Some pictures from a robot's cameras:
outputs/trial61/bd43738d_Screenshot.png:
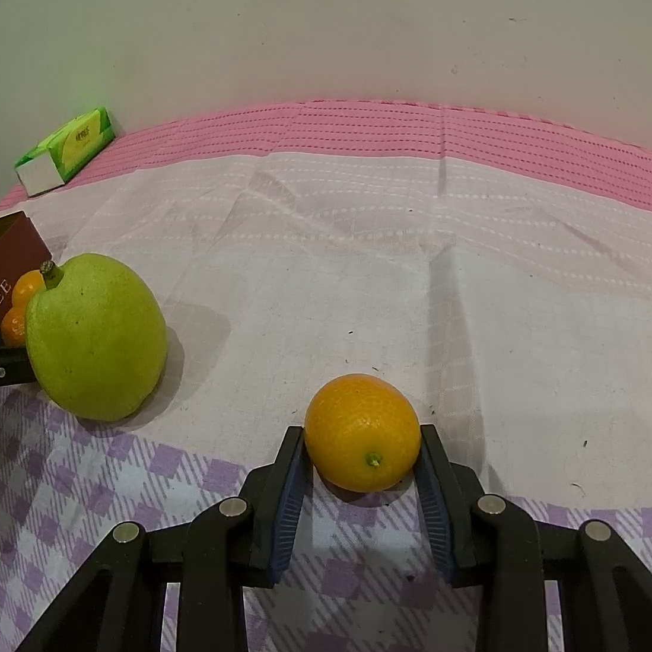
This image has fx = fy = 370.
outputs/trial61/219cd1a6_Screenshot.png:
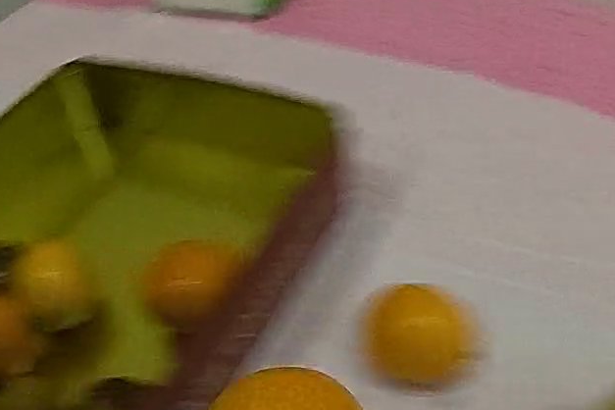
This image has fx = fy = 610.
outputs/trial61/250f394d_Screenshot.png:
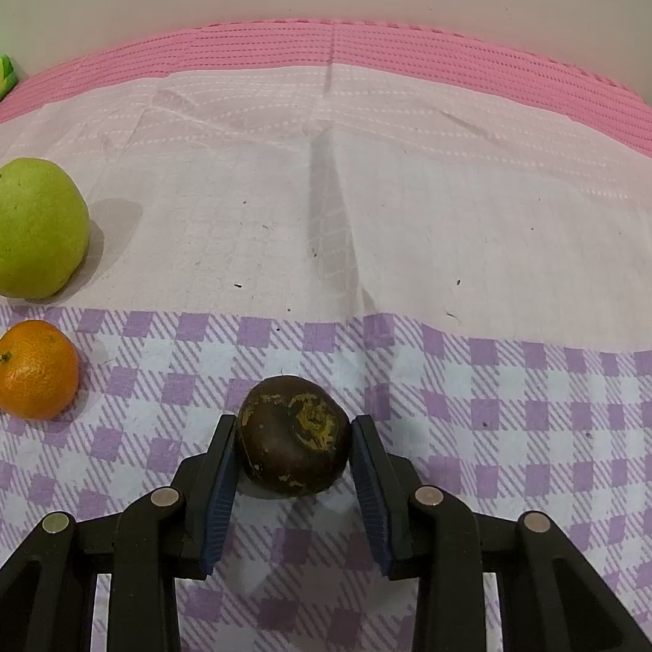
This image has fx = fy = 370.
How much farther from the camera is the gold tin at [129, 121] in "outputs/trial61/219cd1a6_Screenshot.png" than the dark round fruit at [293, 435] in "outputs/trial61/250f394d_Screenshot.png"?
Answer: 23.0 centimeters
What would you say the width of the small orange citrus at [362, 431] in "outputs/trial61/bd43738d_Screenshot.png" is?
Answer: 3.4 centimeters
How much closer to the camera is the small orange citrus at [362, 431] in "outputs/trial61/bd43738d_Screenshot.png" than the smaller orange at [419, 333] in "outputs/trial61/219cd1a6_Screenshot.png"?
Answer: 10.7 centimeters
